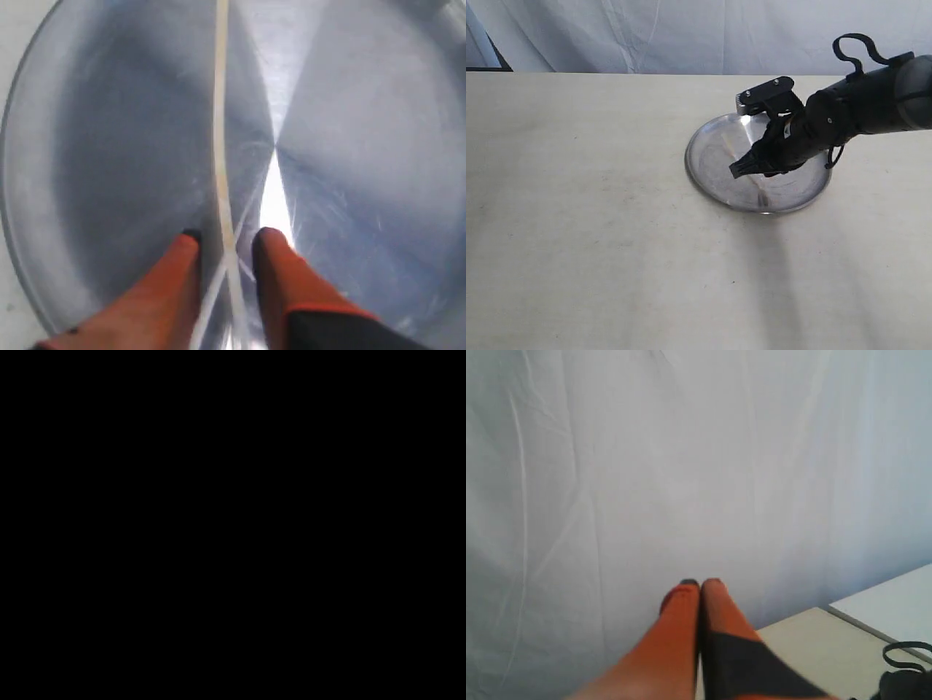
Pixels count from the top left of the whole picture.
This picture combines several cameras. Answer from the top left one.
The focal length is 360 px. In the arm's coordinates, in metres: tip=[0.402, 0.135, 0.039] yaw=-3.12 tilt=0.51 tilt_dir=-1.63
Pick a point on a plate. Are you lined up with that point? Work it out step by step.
Plate: pixel (110, 146)
Spot straight below the gripper: (223, 243)
Gap right in the picture ≈ -0.058 m
Gap up in the picture ≈ 0.046 m
Picture right, in the arm's axes = (cos(yaw), sin(yaw)) = (cos(-3.12), sin(-3.12)) = (-1.000, -0.022)
Picture up, in the arm's axes = (-sin(yaw), cos(yaw)) = (0.022, -1.000)
Move = gap right × picture right + gap up × picture up = -0.058 × (-1.000, -0.022) + 0.046 × (0.022, -1.000) = (0.059, -0.045) m
New position = tip + move = (0.402, 0.135) + (0.059, -0.045) = (0.461, 0.090) m
Distance to move = √(0.059² + (-0.045)²) = 0.074 m
Lined up (within 0.02 m)? 0.074 ≥ 0.02, so no
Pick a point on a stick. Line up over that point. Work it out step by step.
Stick: pixel (217, 146)
Spot straight below the gripper: (223, 243)
Gap right in the picture ≈ -0.004 m
Gap up in the picture ≈ 0.048 m
Picture right, in the arm's axes = (cos(yaw), sin(yaw)) = (cos(-3.12), sin(-3.12)) = (-1.000, -0.022)
Picture up, in the arm's axes = (-sin(yaw), cos(yaw)) = (0.022, -1.000)
Move = gap right × picture right + gap up × picture up = -0.004 × (-1.000, -0.022) + 0.048 × (0.022, -1.000) = (0.005, -0.048) m
New position = tip + move = (0.402, 0.135) + (0.005, -0.048) = (0.407, 0.087) m
Distance to move = √(0.005² + (-0.048)²) = 0.048 m
Lined up before moving (within 0.02 m)? 0.048 ≥ 0.02, so no
